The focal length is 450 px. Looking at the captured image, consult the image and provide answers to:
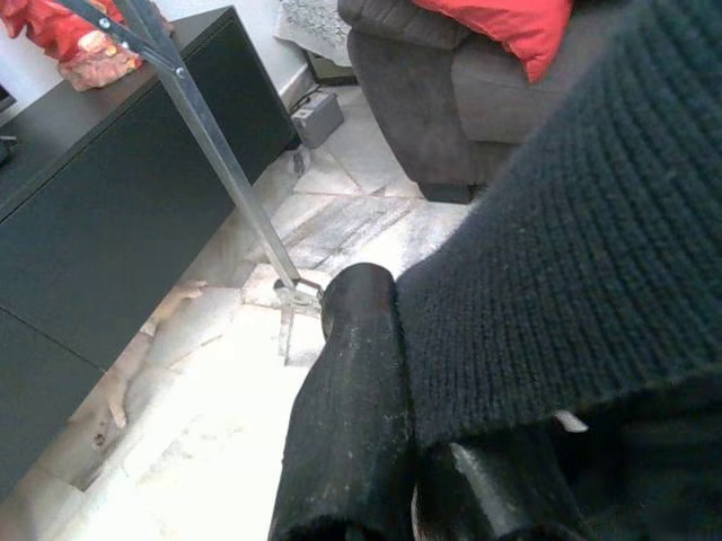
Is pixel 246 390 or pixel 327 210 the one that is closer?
pixel 246 390

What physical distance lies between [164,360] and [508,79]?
948mm

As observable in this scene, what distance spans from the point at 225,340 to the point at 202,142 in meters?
0.631

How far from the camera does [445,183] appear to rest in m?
1.020

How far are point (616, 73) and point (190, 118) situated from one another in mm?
511

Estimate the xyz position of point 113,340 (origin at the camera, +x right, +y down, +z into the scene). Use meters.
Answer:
(-0.450, 0.126, 0.829)

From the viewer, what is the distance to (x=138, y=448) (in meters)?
0.955

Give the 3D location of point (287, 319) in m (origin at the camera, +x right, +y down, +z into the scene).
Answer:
(-0.127, 0.083, 0.792)

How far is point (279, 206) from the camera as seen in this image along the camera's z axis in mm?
1312

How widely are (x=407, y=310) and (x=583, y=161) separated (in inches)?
1.27

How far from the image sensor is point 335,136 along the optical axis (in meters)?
1.439

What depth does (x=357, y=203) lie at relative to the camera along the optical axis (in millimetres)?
1205

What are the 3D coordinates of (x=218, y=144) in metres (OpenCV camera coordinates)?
(-0.166, -0.148, 0.532)

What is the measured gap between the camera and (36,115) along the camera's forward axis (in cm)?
90.5

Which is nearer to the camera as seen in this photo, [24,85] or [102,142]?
[102,142]

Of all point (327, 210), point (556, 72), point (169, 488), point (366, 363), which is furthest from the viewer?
point (327, 210)

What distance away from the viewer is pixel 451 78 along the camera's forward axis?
2.640 feet

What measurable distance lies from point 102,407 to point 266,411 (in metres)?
0.401

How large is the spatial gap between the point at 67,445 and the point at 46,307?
448 millimetres

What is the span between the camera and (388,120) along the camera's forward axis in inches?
37.37

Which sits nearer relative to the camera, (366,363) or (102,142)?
(366,363)

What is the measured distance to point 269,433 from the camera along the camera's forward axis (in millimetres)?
877

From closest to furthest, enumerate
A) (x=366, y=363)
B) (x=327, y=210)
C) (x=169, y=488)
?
1. (x=366, y=363)
2. (x=169, y=488)
3. (x=327, y=210)
